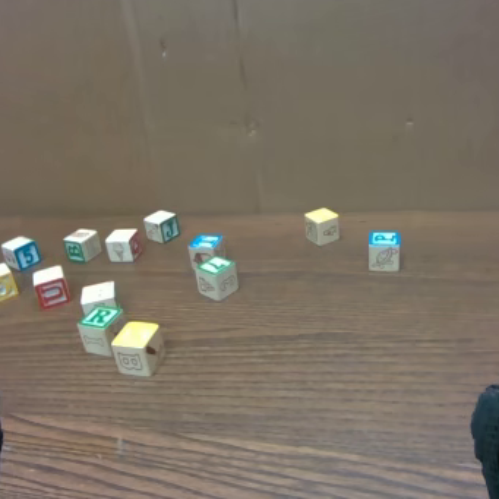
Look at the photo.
Q: To approach the blue-edged cube seen at 208,245 from its side facing away from the gripper, should you come in from the left or right, in the camera's view?
A: left
Q: Which direction, left or right, would you tug the blue-lettered cube seen at 384,240 to get it nearer the middle of the image?
A: left
Q: Suppose someone rolled the blue-lettered cube seen at 384,240 directly at the blue-edged cube seen at 208,245. Would it head toward the right or left of the photo?
A: left
